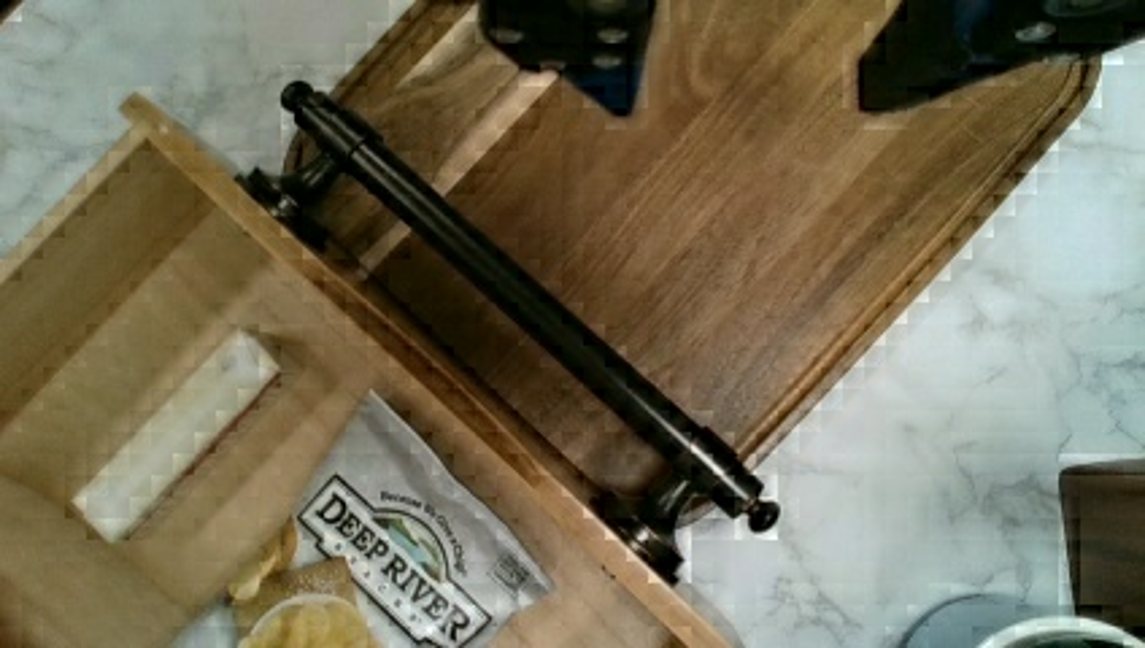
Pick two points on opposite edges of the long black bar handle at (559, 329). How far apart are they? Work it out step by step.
Actual span ~ 29.4 cm
Opposite edges: (291, 87), (768, 518)
Span in the image = sqrt((768 - 291)**2 + (518 - 87)**2) = 643 px
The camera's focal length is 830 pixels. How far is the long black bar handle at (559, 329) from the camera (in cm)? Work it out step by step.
Depth = focal length * actual span / span in the image = 830 * 29.4 / 643 = 38.0 cm
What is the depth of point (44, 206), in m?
0.475
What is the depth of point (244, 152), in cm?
47.2
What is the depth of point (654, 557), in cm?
34.6
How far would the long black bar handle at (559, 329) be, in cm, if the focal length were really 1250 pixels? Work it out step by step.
Depth = focal length * actual span / span in the image = 1250 * 29.4 / 643 = 57.2 cm
